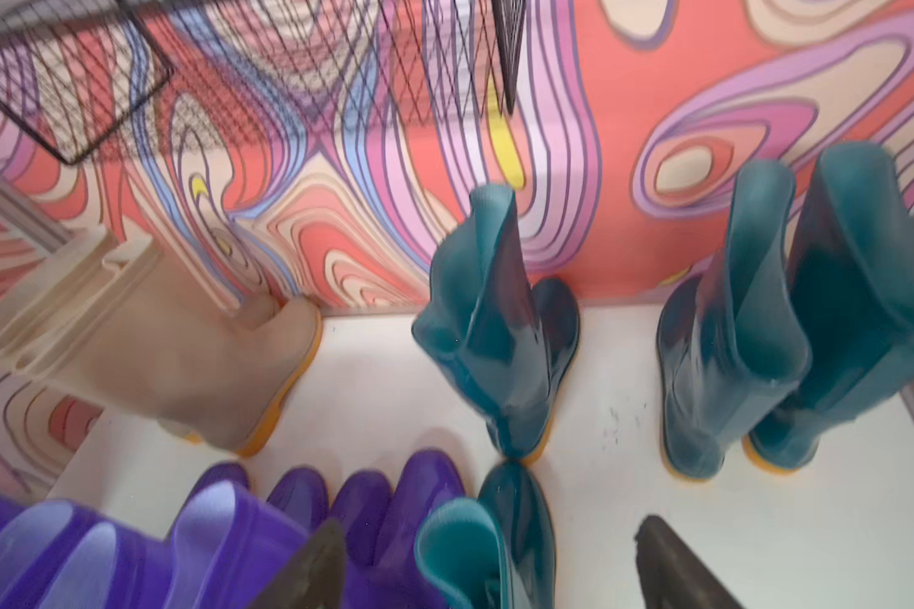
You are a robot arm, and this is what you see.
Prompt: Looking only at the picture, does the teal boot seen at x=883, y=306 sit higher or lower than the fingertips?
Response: Higher

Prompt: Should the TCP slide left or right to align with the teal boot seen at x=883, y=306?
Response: Right

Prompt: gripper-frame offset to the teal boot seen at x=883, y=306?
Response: Right 22.4 cm; down 2.3 cm; forward 15.6 cm

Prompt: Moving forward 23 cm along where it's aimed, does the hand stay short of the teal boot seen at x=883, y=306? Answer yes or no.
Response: No

